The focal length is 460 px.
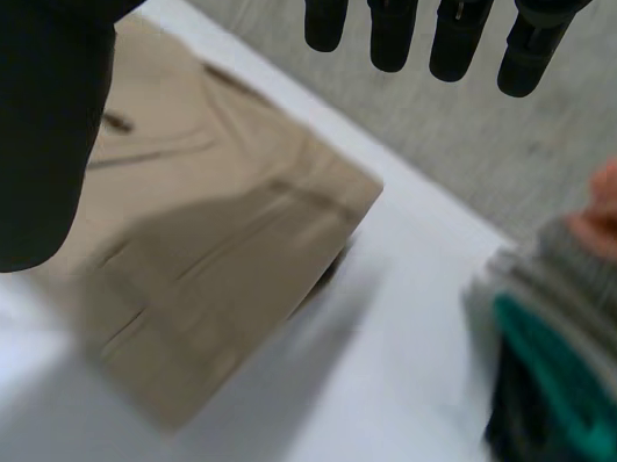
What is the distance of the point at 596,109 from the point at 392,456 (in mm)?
478

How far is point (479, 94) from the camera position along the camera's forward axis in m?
0.547

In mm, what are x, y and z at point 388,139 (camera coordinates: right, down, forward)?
(105, -120, 604)

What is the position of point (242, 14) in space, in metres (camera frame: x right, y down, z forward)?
(-0.089, -0.292, 0.616)

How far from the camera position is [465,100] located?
21.83 inches

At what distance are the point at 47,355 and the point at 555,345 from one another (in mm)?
244

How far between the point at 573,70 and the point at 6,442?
1.920 ft

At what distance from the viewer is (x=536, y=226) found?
1.885ft

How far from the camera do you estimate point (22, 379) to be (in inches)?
5.87

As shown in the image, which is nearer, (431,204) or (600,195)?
(600,195)

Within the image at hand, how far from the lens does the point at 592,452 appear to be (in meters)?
0.191

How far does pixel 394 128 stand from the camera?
0.596 meters

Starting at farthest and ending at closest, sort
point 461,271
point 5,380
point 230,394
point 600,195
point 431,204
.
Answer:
1. point 431,204
2. point 461,271
3. point 600,195
4. point 230,394
5. point 5,380

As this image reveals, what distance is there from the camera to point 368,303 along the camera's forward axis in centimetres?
29.1

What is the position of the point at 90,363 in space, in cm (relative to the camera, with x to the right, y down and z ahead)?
(-8.0, 4.9, 16.5)

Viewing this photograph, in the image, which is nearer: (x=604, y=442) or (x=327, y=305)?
(x=604, y=442)

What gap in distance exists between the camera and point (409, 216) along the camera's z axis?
45.5cm

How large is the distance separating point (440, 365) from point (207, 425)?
16.4cm

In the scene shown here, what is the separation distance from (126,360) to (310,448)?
8.3cm

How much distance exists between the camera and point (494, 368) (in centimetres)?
31.3

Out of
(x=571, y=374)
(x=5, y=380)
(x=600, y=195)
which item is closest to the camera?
(x=5, y=380)

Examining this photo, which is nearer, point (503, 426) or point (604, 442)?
point (604, 442)

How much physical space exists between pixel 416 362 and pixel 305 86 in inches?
17.63
